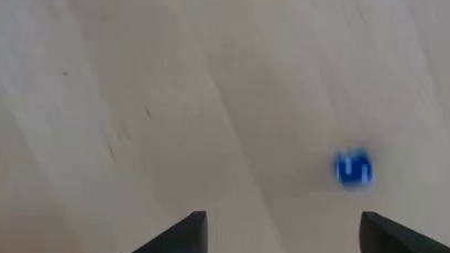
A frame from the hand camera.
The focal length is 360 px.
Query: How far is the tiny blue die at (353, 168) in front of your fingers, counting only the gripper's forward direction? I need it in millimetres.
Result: 57
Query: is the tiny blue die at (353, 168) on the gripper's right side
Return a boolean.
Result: true
